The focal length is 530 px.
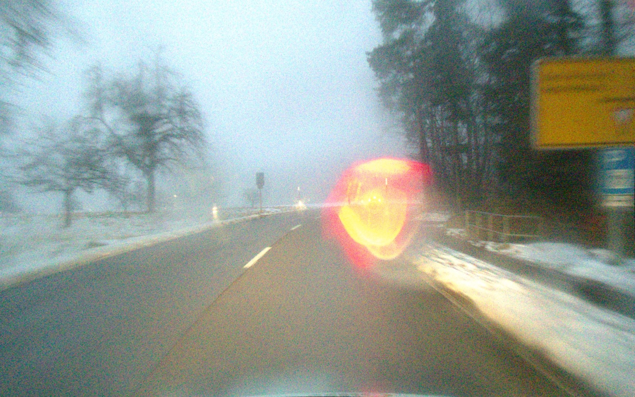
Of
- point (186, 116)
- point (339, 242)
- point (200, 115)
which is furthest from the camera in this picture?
point (200, 115)

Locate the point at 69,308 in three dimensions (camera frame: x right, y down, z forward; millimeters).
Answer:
(-3421, 1458, 7224)

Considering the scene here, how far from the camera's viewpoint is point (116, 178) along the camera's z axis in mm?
27329

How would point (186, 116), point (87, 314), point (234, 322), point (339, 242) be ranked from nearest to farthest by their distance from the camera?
point (234, 322) → point (87, 314) → point (339, 242) → point (186, 116)

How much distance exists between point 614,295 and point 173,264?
866 centimetres

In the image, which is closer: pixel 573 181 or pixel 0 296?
pixel 0 296

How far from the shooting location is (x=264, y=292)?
841cm

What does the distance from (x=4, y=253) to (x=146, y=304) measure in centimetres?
927

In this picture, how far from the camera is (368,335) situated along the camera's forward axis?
6054 mm

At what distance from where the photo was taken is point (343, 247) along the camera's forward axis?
15680 millimetres

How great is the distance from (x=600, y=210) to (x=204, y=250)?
33.6ft

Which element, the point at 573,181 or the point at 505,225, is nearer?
the point at 573,181

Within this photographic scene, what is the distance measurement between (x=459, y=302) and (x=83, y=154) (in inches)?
866

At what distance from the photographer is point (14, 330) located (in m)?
6.04

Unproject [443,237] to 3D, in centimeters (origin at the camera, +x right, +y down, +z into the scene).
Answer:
(435, 145, 1920)

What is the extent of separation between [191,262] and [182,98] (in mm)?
32050

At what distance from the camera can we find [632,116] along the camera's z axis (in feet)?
34.6

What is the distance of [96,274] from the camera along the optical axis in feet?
34.9

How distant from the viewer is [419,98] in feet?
127

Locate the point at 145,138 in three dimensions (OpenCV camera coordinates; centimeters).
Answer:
(-1211, -370, 3656)

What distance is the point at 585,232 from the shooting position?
573 inches

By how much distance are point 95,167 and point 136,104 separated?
573 inches

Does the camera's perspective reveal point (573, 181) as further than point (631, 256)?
Yes
